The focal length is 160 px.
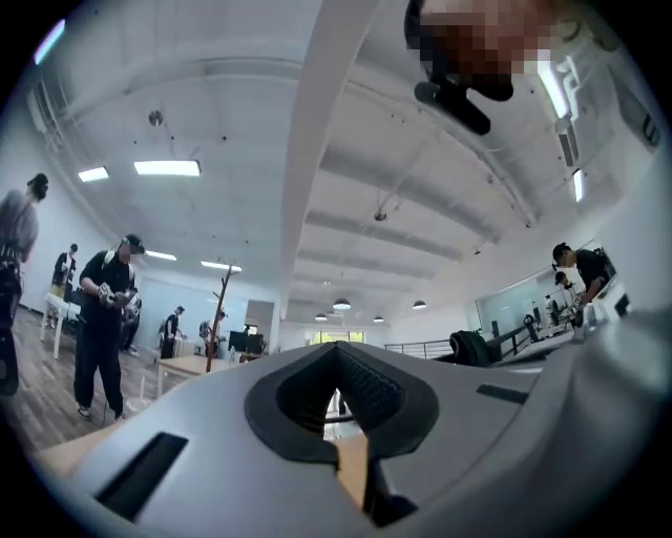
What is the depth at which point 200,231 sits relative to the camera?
12.398ft

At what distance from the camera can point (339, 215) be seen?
357.6 centimetres

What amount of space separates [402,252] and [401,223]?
1418 mm

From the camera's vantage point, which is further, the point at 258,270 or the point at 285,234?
the point at 258,270

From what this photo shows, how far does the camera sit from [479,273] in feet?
15.07

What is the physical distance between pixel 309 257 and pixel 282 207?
3584 millimetres

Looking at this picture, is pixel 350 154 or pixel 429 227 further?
pixel 429 227

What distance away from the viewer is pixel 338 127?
181.4 centimetres

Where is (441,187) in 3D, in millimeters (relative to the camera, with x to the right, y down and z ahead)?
(2087, -1565, 2574)

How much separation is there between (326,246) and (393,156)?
2948 millimetres

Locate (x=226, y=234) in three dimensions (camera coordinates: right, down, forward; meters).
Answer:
(-3.120, -0.939, 4.011)

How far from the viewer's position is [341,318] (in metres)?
7.33

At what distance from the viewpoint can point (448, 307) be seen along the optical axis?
540.9cm

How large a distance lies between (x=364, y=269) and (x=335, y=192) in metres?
3.14

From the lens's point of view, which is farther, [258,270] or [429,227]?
[258,270]

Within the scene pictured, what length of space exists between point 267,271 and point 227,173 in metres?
3.84

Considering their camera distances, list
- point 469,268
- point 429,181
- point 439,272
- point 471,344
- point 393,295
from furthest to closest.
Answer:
point 393,295 → point 439,272 → point 469,268 → point 429,181 → point 471,344

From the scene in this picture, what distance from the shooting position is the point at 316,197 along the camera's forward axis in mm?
3081

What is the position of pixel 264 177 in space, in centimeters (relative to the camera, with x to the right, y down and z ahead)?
(-129.8, -166.3, 255.1)

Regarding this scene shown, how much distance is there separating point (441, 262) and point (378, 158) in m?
4.79

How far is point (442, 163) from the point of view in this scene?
210.6 cm

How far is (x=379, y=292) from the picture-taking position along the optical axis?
24.577ft

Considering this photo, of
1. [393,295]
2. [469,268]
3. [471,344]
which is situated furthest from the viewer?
[393,295]
